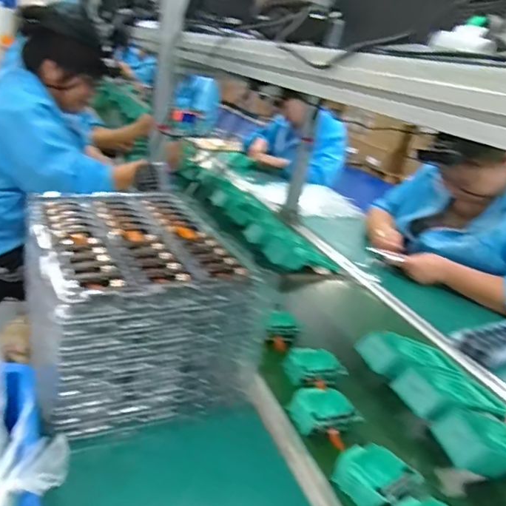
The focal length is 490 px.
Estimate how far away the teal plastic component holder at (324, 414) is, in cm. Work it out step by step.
Endpoints: (288, 416), (353, 405)
Real span ≈ 9.4 cm
Span in pixels = √((353 − 288)² + (416 − 405)²) = 66 px
Distance = focal length × real span / span in pixels = 490 × 9.4 / 66 = 69.8 cm
